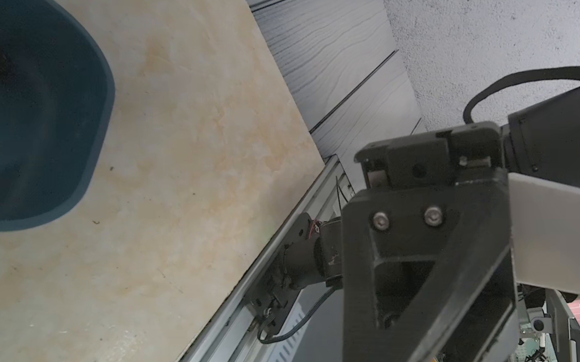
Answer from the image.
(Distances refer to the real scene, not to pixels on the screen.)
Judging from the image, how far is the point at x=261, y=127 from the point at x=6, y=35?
Straight line: 30.3 cm.
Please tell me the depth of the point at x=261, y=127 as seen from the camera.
56.8 cm, roughly.
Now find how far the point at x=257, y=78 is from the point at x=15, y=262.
Estimated: 40.1 cm.
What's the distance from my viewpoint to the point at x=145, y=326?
The depth is 33.7 cm.
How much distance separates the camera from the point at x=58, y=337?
28.8 cm or so.
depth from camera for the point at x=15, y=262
About 28.6 cm from the camera.
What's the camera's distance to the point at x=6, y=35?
Maybe 31.2 cm.
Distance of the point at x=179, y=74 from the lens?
It's 46.0 cm away.
